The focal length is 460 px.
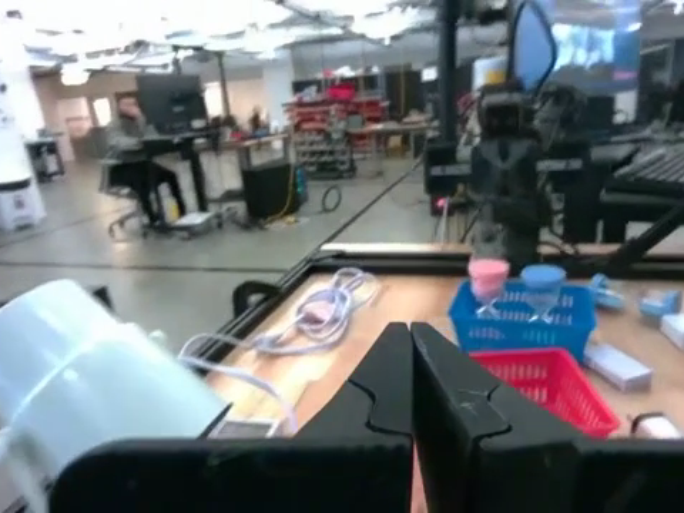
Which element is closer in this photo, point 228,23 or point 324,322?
point 324,322

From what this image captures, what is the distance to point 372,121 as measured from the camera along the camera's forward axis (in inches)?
201.20

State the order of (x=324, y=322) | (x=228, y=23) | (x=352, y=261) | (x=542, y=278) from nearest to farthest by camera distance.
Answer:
(x=542, y=278) → (x=324, y=322) → (x=352, y=261) → (x=228, y=23)

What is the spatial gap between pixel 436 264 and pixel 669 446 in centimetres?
75.9

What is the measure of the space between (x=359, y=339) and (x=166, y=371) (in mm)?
303

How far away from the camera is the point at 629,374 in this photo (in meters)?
0.433

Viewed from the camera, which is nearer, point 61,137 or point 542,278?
point 542,278

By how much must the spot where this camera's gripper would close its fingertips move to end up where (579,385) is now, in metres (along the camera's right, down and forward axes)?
(0.180, 0.087, 0.260)

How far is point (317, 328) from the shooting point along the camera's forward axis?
0.621m

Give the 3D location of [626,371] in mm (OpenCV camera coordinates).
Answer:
(281, 113, 436)

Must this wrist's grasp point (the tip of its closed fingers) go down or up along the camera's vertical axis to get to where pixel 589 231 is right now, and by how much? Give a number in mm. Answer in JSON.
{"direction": "up", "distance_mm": 76}

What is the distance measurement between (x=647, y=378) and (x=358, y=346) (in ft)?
1.033

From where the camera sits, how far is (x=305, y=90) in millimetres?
5075

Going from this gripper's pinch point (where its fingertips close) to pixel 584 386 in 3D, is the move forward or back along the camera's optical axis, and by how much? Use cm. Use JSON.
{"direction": "forward", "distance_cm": 24.9}

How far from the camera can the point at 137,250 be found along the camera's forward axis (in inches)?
165.42

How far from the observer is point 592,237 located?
99.4 cm

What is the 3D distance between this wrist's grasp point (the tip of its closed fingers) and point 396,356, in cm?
2.4

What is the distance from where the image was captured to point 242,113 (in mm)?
5199

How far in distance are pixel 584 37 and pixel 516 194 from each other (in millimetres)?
883

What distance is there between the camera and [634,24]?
1265mm

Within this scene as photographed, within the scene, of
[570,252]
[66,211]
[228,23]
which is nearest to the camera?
[570,252]

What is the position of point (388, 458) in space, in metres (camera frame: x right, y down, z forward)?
(0.004, 0.016, 0.035)

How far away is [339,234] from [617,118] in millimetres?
2642

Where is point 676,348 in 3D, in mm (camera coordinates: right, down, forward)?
(373, 103, 488)

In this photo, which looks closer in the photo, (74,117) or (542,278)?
(542,278)

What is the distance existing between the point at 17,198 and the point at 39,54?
5.199 feet

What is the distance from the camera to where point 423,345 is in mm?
90
